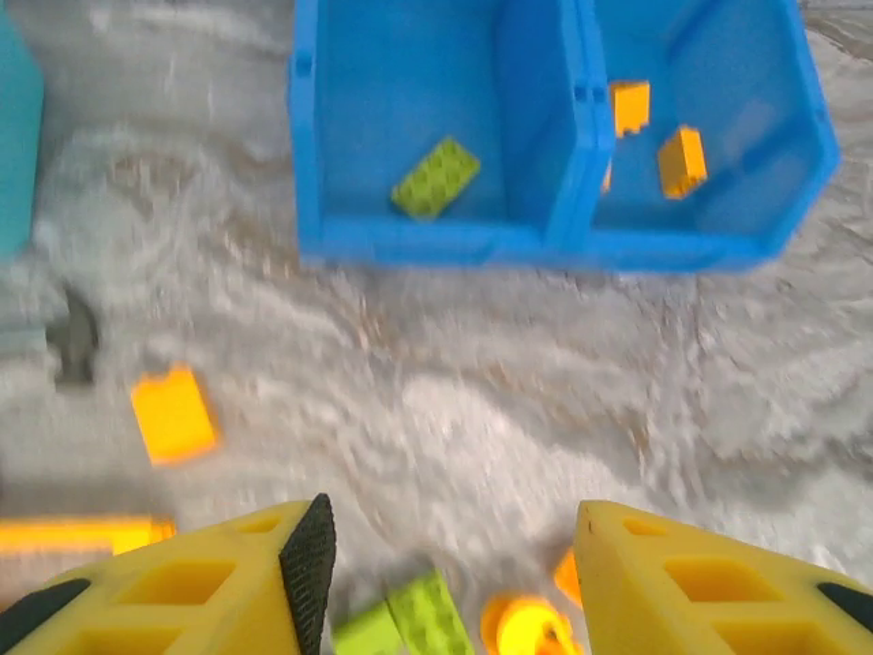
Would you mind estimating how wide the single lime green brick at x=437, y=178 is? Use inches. 1.4 inches
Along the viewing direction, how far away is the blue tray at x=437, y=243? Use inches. 12.1 inches
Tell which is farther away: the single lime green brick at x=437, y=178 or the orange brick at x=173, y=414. The single lime green brick
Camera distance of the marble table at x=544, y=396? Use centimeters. 35.1 centimeters
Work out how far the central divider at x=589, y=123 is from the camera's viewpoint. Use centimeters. 27.6 centimeters
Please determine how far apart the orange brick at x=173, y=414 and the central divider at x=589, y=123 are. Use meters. 0.263 meters
